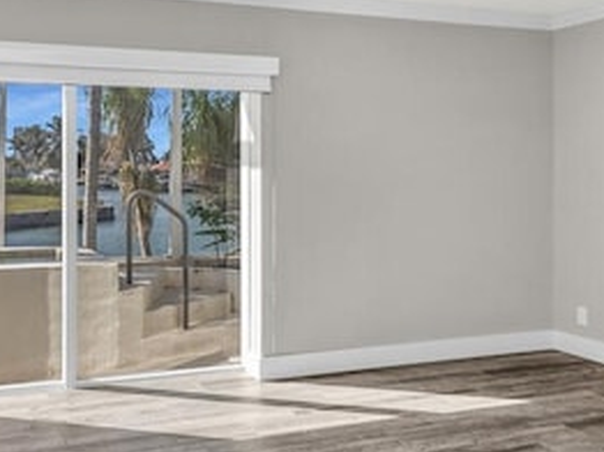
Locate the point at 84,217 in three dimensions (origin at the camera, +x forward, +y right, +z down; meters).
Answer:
(4.71, -1.33, -0.05)

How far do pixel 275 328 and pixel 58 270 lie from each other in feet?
4.60

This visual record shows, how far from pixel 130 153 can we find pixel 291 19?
134 centimetres

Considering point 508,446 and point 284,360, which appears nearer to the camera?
point 508,446

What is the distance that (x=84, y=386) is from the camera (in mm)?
4766

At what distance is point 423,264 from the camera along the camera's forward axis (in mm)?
5495

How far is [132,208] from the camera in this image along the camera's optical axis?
4.82 m

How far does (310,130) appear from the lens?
5083 mm

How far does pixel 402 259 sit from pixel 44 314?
236 cm

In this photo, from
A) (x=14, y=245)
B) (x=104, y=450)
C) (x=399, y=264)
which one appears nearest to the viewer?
(x=104, y=450)

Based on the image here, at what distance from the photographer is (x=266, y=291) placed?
503 cm

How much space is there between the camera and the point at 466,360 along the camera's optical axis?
18.4ft

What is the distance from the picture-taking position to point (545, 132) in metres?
5.86

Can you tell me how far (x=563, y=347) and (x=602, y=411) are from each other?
1382 millimetres

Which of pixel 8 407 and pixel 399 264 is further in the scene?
pixel 399 264

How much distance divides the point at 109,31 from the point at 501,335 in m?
3.44

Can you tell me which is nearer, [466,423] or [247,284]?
[466,423]

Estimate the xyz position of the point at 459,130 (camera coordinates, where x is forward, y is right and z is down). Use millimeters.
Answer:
(5565, 1099, -682)

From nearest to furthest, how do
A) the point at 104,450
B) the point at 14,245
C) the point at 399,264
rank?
1. the point at 104,450
2. the point at 14,245
3. the point at 399,264

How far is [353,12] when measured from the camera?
5.13 meters

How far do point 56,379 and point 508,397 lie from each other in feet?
8.81

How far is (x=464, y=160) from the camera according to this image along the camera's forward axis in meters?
5.59

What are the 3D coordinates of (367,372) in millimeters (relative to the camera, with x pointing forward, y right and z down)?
(5289, 420, 950)
